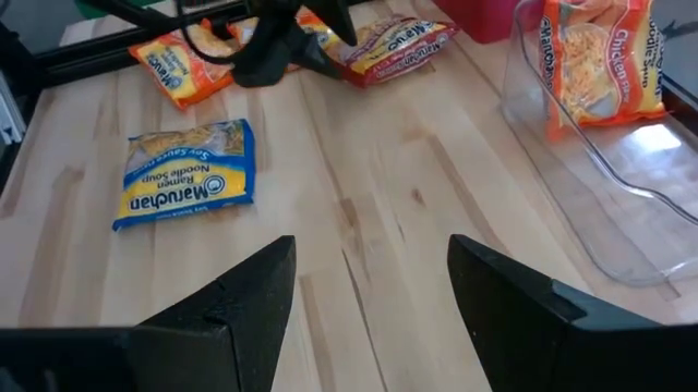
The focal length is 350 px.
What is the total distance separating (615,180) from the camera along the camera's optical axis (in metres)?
0.324

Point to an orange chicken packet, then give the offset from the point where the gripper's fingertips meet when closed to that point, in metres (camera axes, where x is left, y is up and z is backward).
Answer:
[602, 68], offset (-0.227, 0.136, -0.217)

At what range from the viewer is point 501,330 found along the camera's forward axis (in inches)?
3.07

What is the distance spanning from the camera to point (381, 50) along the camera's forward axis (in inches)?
16.25

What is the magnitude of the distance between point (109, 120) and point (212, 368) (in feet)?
1.704

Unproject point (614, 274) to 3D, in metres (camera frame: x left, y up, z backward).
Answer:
(-0.210, -0.063, -0.277)

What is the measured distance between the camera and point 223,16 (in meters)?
0.550

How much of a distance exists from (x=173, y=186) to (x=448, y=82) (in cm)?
32.7

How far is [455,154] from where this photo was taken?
364 millimetres

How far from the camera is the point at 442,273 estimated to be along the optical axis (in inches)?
11.60

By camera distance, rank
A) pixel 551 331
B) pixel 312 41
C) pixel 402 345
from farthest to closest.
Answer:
pixel 312 41 → pixel 402 345 → pixel 551 331

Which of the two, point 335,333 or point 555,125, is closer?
point 335,333

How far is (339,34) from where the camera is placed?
1.218 ft

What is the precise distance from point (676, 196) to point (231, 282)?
39.0 centimetres

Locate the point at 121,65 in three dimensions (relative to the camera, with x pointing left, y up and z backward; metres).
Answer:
(0.339, 0.194, -0.531)

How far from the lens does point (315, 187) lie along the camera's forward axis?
1.181 feet

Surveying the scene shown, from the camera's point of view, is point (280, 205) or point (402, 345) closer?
point (402, 345)

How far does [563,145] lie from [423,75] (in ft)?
0.582
